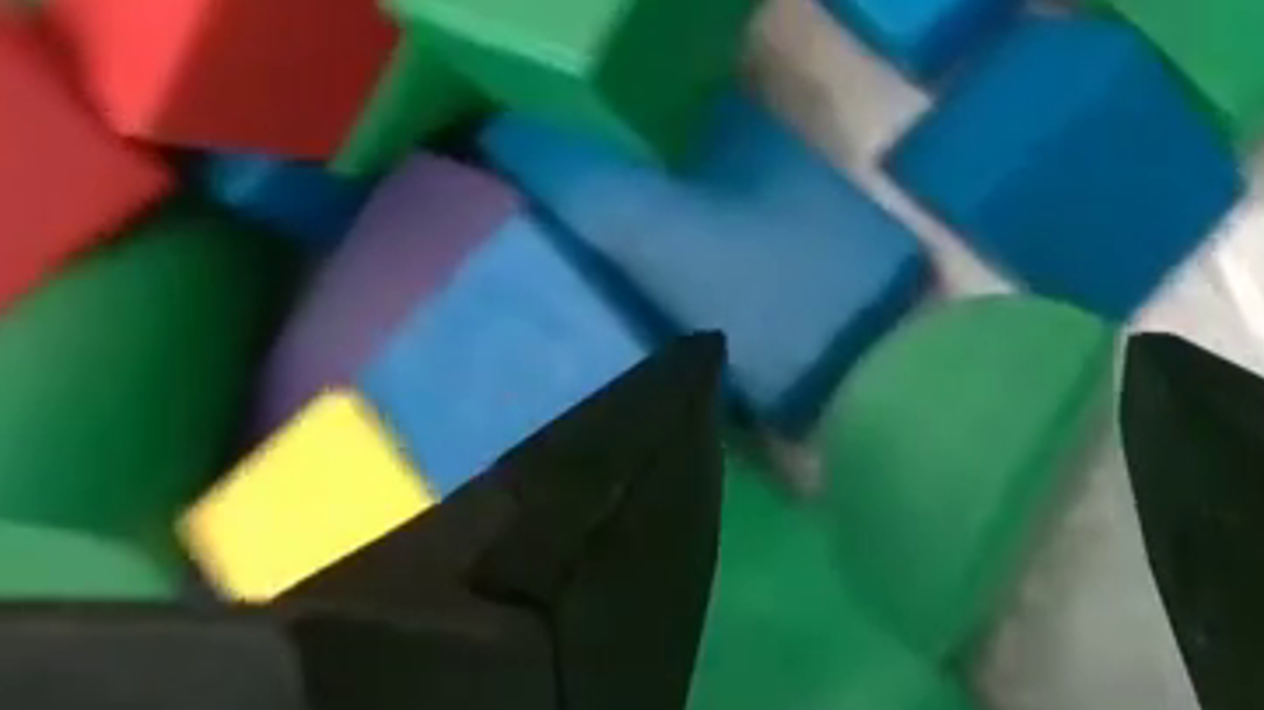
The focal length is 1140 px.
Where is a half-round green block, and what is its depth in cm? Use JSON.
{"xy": [975, 396], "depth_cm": 12.2}
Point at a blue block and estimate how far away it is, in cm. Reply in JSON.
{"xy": [1069, 162], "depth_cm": 13.7}
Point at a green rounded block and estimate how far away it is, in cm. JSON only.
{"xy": [71, 456], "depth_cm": 12.8}
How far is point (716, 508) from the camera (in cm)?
10.0
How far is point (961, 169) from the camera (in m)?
0.142
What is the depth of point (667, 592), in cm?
8.5
